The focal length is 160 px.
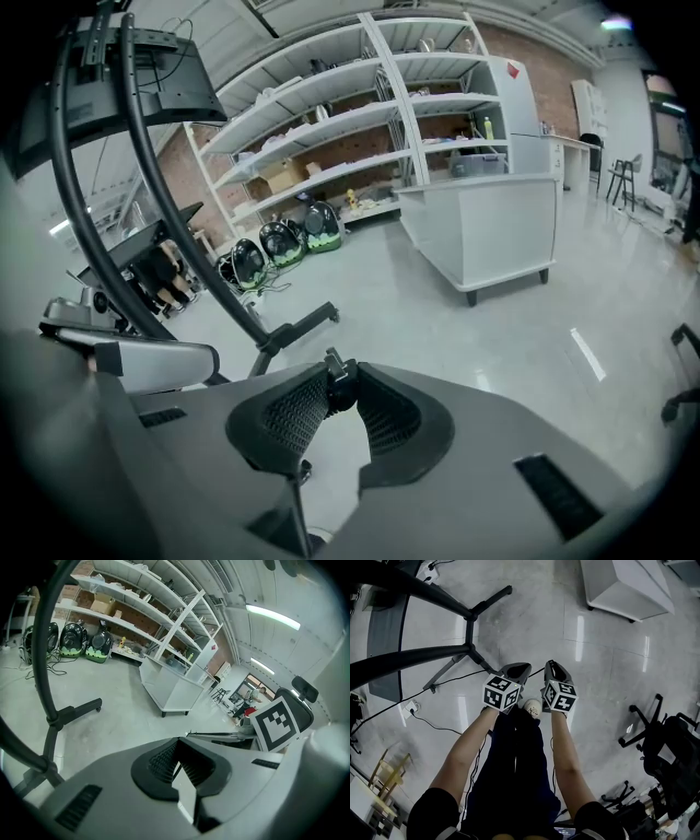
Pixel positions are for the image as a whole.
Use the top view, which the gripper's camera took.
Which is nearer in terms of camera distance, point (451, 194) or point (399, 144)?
point (451, 194)

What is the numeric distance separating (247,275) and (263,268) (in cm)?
16.5

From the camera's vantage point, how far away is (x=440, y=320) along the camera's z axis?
542mm

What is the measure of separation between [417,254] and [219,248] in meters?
3.10

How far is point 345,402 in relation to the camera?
3.89 inches

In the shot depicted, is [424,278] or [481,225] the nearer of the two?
[481,225]

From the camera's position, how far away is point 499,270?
462 millimetres

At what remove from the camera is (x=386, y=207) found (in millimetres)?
1438

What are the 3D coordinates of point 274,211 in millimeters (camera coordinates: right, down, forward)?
(-1034, -977, 2143)

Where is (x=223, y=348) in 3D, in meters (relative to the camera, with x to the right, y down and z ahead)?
(-0.701, 0.382, 0.782)

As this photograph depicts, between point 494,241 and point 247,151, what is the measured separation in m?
2.63

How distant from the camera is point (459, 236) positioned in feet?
1.51

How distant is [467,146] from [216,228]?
349.6 cm

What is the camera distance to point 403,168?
1.62 metres

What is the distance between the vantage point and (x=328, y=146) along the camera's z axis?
1.63 meters

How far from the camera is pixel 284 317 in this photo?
84.3cm

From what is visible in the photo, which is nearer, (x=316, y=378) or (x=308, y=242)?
(x=316, y=378)
